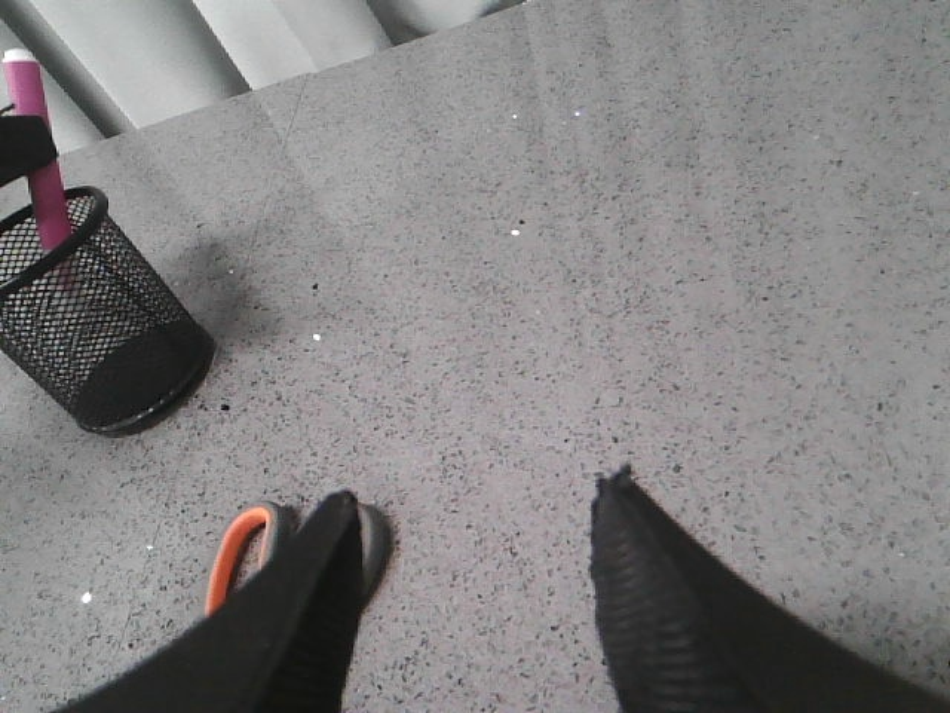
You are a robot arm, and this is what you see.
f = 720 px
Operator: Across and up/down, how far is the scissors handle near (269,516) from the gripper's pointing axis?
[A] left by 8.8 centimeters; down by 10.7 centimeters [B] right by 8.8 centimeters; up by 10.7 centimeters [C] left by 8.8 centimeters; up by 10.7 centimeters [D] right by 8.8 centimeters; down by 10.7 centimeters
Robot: [A]
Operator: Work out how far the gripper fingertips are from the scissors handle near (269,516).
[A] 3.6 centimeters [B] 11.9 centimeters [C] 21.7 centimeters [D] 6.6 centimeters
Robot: [C]
